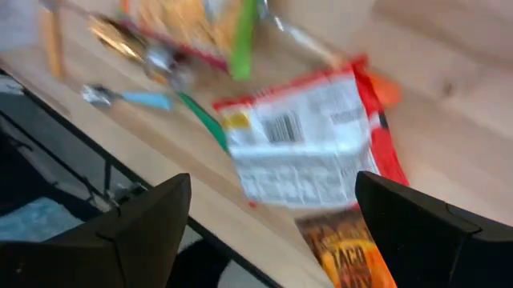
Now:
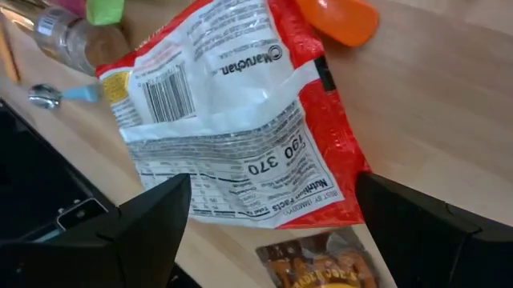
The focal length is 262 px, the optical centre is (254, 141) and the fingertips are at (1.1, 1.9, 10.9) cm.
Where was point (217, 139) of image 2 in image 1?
[320, 159]
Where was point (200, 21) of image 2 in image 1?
[319, 92]
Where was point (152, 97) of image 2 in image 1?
[270, 129]
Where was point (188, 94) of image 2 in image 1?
[300, 132]
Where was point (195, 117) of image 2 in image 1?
[305, 146]
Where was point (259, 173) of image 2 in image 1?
[346, 177]
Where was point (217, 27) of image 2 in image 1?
[331, 98]
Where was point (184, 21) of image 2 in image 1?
[307, 89]
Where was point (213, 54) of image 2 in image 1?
[327, 112]
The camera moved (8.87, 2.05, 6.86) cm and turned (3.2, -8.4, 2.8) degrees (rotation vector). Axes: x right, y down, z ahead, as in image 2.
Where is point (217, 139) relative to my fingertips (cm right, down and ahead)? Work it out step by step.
In image 1: (320, 159)
Lens distortion: small
With the camera's turn undone = (320, 159) rotated by (-3.2, 8.4, -2.8) degrees = (364, 171)
Disparity in x = 364 − 217 = 147 px
Pixels from centre = 364 − 254 = 110 px
Depth = (focal length × move right − pixels from centre × move ahead) / disparity = (262 × 8.87 − 110 × 6.86) / 147 = (2323.94 − 754.6) / 147 = 1569.34 / 147 = 10.7 cm
Right of the camera = (x − centre x) × depth / focal length = (217 − 254) × 10.7 / 262 = -1.5 cm
Down from the camera = (y − centre y) × depth / focal length = (139 − 141) × 10.7 / 262 = -0.1 cm
From the fingertips = (right, down, depth) − fingertips = (-1.5, -0.1, 10.7) − (1.1, 1.9, 10.9) = (-2.6, -2.0, -0.2) cm
Between the fingers? no
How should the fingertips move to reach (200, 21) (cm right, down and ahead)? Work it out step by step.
In image 1: (319, 92)
Lens distortion: small
With the camera's turn undone = (319, 92) rotated by (-3.2, 8.4, -2.8) degrees = (359, 101)
Disparity in x = 359 − 200 = 159 px
Pixels from centre = 359 − 254 = 105 px
Depth = (focal length × move right − pixels from centre × move ahead) / disparity = (262 × 8.87 − 105 × 6.86) / 159 = (2323.94 − 720.3) / 159 = 1603.64 / 159 = 10.1 cm
Right of the camera = (x − centre x) × depth / focal length = (200 − 254) × 10.1 / 262 = -2.1 cm
Down from the camera = (y − centre y) × depth / focal length = (21 − 141) × 10.1 / 262 = -4.6 cm
From the fingertips = (right, down, depth) − fingertips = (-2.1, -4.6, 10.1) − (1.1, 1.9, 10.9) = (-3.2, -6.5, -0.8) cm
Between the fingers? no
